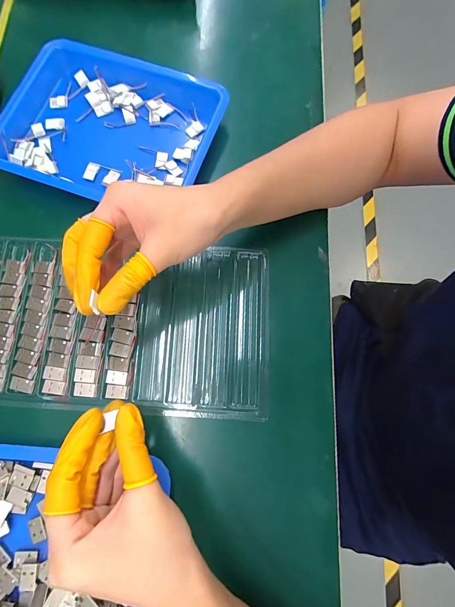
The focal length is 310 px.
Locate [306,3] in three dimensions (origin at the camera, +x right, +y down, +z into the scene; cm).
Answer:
(9.4, -37.0, 42.9)

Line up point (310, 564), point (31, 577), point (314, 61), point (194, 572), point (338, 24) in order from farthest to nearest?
point (338, 24) > point (314, 61) > point (310, 564) > point (31, 577) > point (194, 572)

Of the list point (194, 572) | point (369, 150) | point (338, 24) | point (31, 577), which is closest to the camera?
point (194, 572)

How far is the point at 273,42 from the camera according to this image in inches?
16.26

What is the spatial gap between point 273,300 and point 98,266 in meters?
0.17

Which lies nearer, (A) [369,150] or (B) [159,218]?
(B) [159,218]

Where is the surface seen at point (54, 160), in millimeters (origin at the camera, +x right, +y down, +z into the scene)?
(-185, -148, 320)

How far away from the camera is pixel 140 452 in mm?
175

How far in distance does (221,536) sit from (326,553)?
0.09 metres

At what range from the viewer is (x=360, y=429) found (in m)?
0.39

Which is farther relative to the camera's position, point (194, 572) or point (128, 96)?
point (128, 96)

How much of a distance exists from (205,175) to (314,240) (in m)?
0.15

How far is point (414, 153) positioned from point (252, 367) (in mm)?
247

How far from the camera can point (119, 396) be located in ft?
0.83

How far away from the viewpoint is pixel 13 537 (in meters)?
0.21

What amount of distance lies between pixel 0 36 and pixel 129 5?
0.609 feet

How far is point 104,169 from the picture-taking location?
324 mm

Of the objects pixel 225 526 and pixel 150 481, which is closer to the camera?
pixel 150 481

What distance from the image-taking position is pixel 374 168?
319 mm

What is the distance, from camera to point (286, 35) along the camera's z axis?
418 mm

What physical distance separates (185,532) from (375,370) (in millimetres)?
315

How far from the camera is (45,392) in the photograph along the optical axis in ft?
0.81

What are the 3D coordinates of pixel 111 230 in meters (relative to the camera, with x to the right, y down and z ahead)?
(-0.079, -0.048, 0.202)
